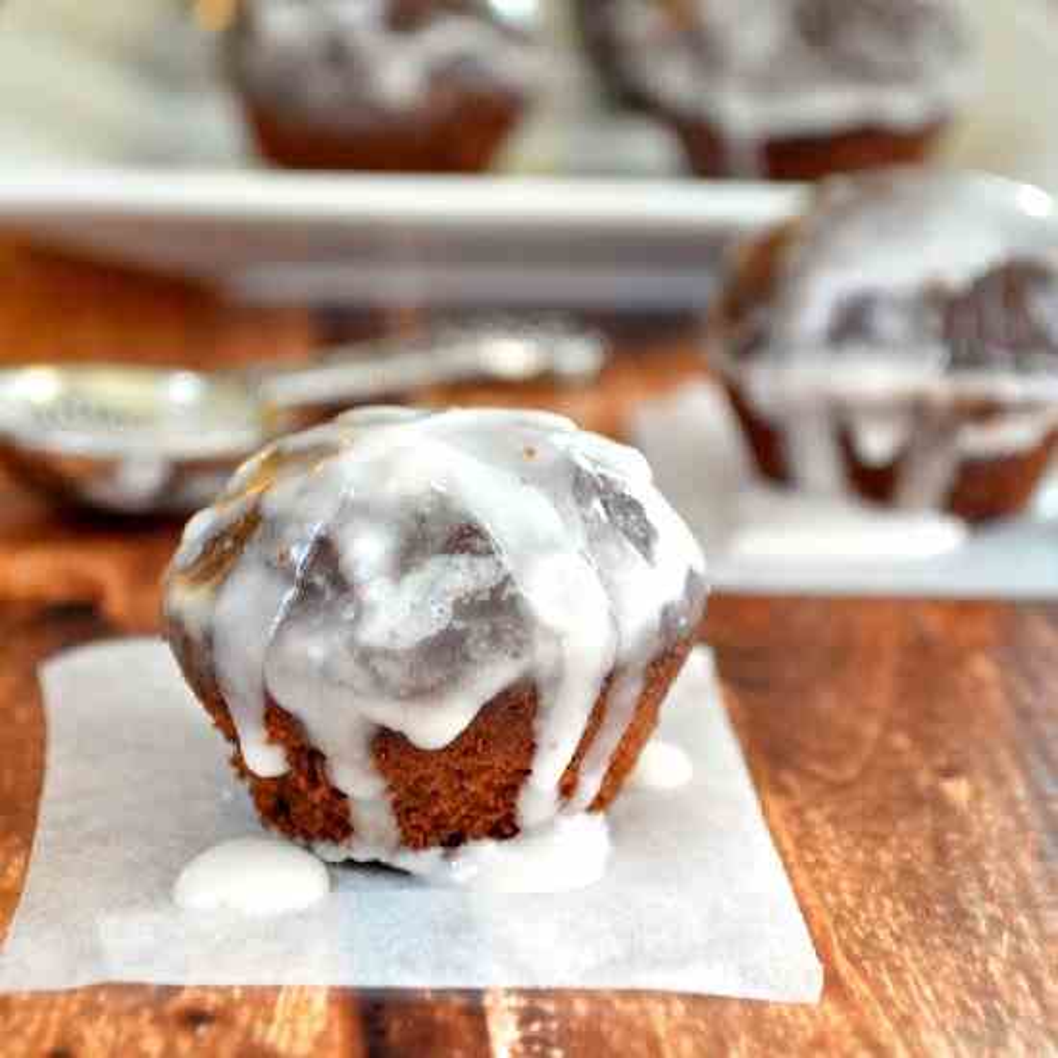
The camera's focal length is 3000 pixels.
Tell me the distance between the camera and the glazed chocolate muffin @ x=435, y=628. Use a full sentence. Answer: The glazed chocolate muffin @ x=435, y=628 lies at roughly 11.9 inches from the camera.
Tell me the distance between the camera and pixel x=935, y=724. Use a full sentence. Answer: Pixel x=935, y=724 lies at roughly 14.1 inches from the camera.
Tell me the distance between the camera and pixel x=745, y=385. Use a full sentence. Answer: Pixel x=745, y=385 lies at roughly 17.3 inches from the camera.
